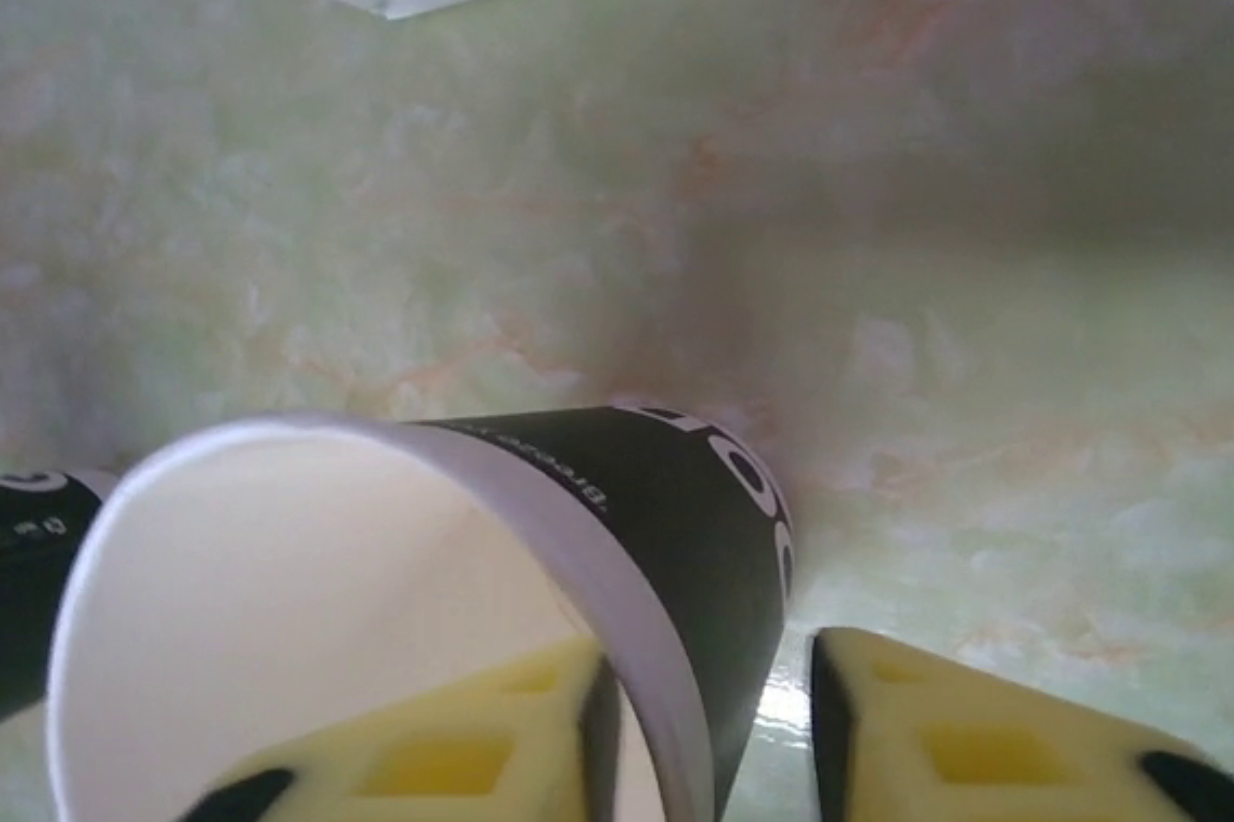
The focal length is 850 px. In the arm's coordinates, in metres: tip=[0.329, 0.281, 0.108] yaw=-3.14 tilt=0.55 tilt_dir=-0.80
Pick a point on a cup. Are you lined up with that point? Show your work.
Cup: at (286, 576)
Going straight down, the gripper lands at: (714, 671)
Offset right in the image ≈ -0.078 m
Offset up in the image ≈ -0.002 m
Image right, in the arm's axes = (cos(yaw), sin(yaw)) = (cos(-3.14), sin(-3.14)) = (-1.000, -0.002)
Image up, in the arm's axes = (-sin(yaw), cos(yaw)) = (0.002, -1.000)
Move = offset right · image right + offset up · image up = -0.078 · (-1.000, -0.002) + (-0.002) · (0.002, -1.000) = (0.078, 0.002) m
Target = tip + move = (0.329, 0.281) + (0.078, 0.002) = (0.407, 0.283) m
Distance to move = √(0.078² + 0.002²) = 0.078 m
Lined up (within 0.02 m)? 0.078 ≥ 0.02, so no
